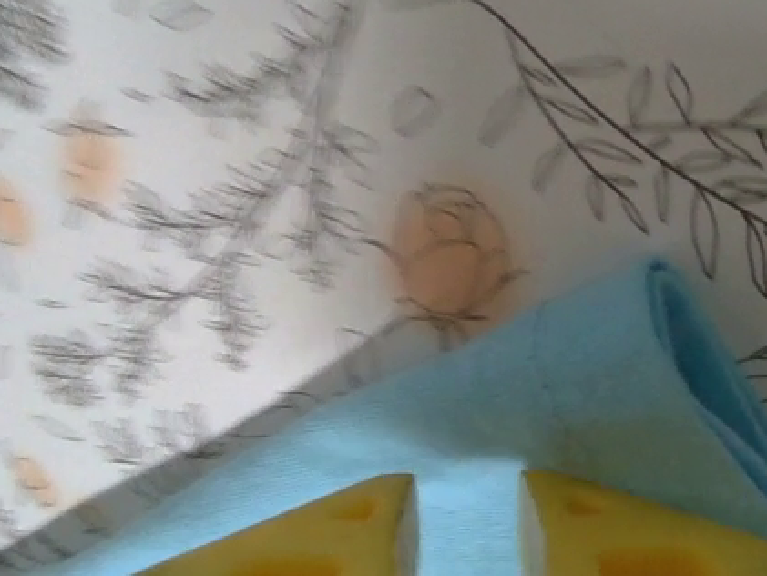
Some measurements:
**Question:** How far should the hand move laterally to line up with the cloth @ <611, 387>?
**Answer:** right 1.7 centimeters

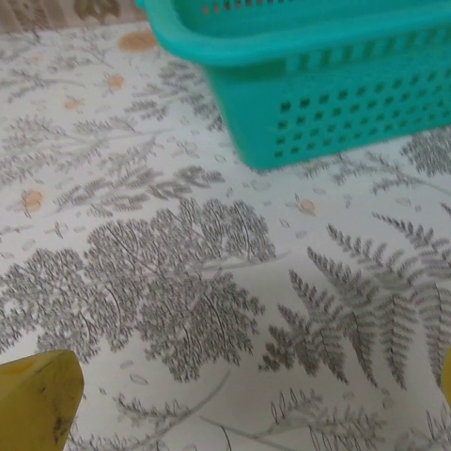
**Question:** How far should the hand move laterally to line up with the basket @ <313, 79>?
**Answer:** right 2.5 centimeters

